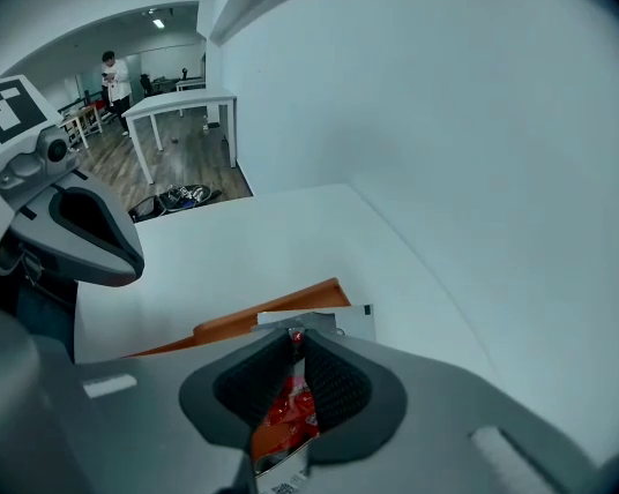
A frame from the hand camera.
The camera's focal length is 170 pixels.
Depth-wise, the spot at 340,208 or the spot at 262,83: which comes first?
the spot at 340,208
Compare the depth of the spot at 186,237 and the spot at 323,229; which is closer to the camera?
the spot at 186,237
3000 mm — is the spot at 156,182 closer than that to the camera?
yes
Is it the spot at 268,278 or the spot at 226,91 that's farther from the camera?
the spot at 226,91
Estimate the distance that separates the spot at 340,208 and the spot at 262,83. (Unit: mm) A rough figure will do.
around 952 mm
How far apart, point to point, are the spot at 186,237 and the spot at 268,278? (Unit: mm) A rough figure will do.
around 157 mm
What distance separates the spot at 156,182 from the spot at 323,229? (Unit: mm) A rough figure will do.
around 2161 mm
